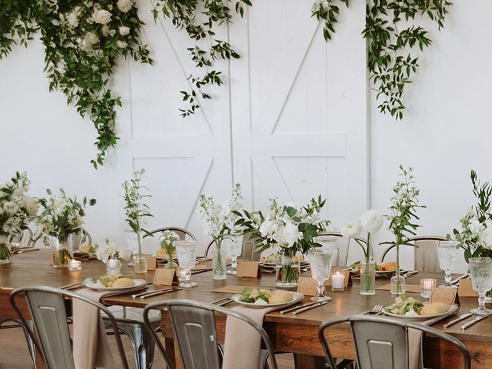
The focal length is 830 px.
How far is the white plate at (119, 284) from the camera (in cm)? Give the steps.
Edge pixels: (84, 283), (146, 285)
True span ≈ 27.6 cm
Span in pixels = √((146 − 84)² + (285 − 283)²) = 62 px
Depth = focal length × true span / span in pixels = 830 × 27.6 / 62 = 369.5 cm
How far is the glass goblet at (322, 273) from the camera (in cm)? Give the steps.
Edge pixels: (327, 247), (318, 300)
True span ≈ 22.1 cm
Span in pixels = √((327 − 318)² + (300 − 247)²) = 54 px
Depth = focal length × true span / span in pixels = 830 × 22.1 / 54 = 339.7 cm
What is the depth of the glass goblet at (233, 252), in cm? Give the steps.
Edge pixels: (237, 234), (232, 274)
True span ≈ 19.5 cm
Span in pixels = √((237 − 232)² + (274 − 234)²) = 40 px
Depth = focal length × true span / span in pixels = 830 × 19.5 / 40 = 404.6 cm
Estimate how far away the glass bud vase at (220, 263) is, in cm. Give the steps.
Edge pixels: (221, 241), (222, 280)
True span ≈ 18.4 cm
Span in pixels = √((222 − 221)² + (280 − 241)²) = 39 px
Depth = focal length × true span / span in pixels = 830 × 18.4 / 39 = 391.6 cm
